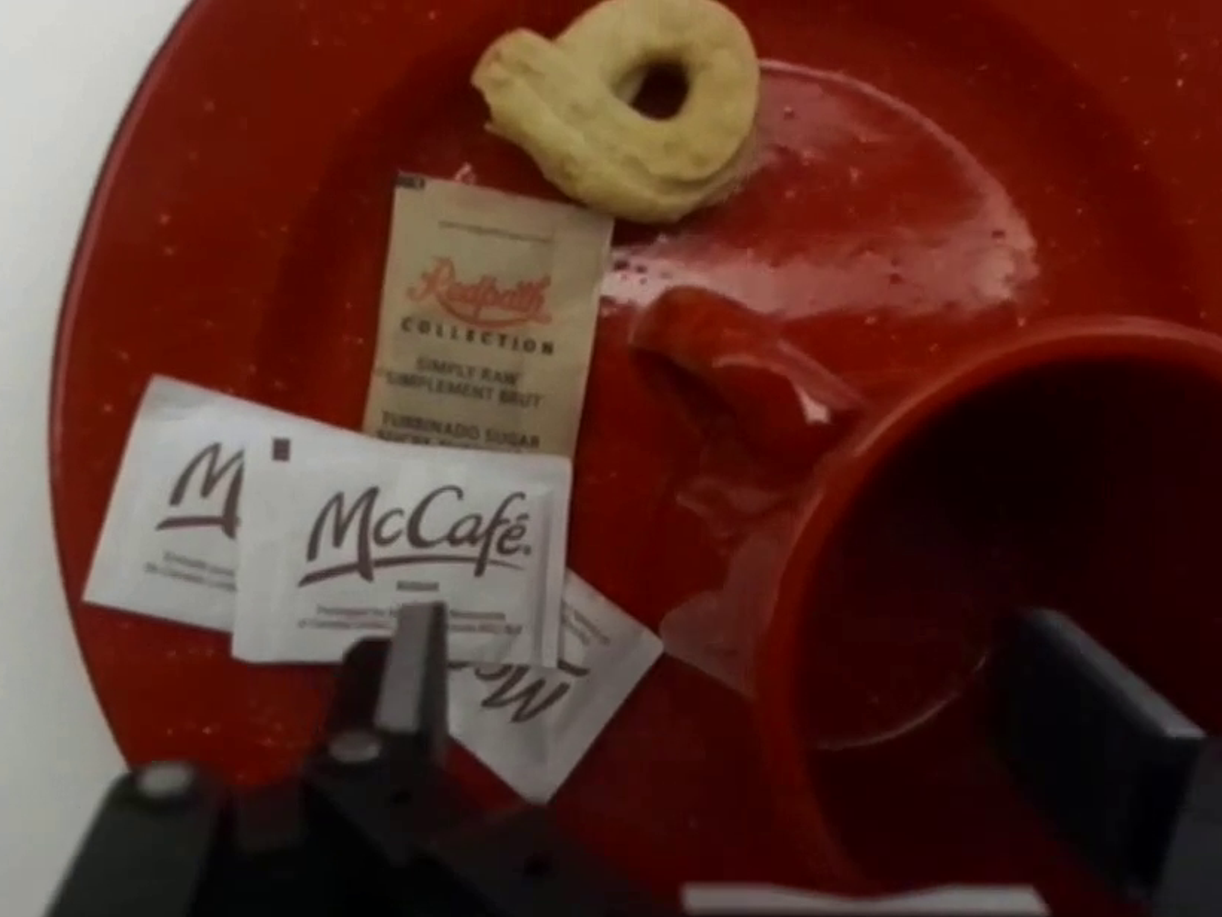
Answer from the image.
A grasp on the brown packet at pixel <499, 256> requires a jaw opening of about 4 cm.
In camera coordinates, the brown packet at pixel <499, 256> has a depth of 21 cm.
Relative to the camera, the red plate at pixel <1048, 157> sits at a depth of 22 cm.
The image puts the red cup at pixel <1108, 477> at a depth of 20 cm.
